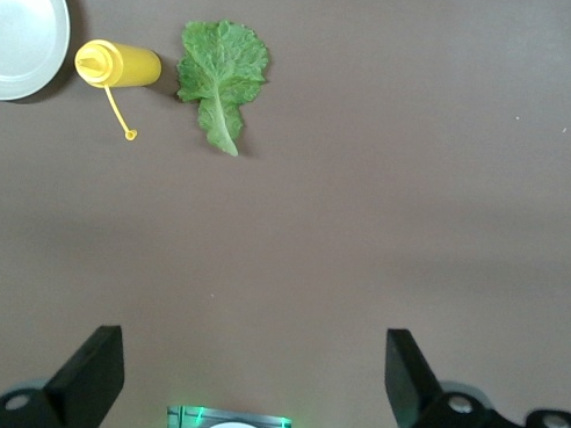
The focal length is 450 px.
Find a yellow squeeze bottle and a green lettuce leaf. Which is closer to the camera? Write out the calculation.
Yellow squeeze bottle: pixel (121, 65), depth ≈ 46.0 cm
Green lettuce leaf: pixel (222, 77), depth ≈ 56.9 cm
Compare the depths: 46.0 < 56.9
Answer: yellow squeeze bottle
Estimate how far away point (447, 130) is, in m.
0.595
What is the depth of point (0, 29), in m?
0.581
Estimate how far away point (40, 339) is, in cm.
68.9
